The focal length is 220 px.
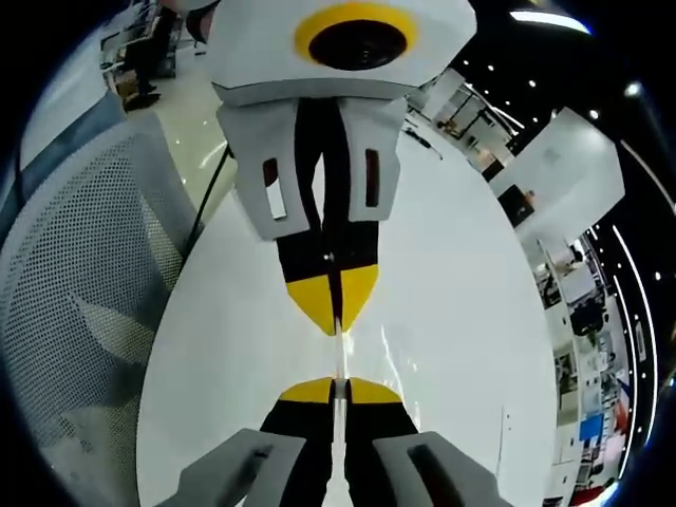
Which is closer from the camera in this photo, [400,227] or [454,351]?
[454,351]

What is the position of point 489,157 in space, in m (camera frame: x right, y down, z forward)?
(3.465, -2.596, 3.810)

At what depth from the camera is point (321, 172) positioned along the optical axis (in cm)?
38.2

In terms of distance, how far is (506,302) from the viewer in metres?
0.493

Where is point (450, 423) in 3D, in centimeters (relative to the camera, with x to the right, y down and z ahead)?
(16.6, 23.0, 24.5)

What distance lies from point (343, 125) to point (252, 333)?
19.9 cm

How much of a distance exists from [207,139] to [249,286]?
6.277 feet

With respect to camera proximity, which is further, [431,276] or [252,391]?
[431,276]

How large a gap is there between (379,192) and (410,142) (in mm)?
857

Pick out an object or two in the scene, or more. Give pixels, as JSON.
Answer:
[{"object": "bag strip", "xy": [338, 354]}]

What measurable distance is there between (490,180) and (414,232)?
2848 millimetres

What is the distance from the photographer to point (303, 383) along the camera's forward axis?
3.78 inches

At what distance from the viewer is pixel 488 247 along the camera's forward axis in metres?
0.598

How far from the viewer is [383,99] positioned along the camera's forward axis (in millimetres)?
74

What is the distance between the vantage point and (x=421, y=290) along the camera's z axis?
0.346 meters

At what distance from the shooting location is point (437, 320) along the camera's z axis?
33.0 centimetres

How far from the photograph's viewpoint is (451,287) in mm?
390

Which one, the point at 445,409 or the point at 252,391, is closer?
the point at 252,391
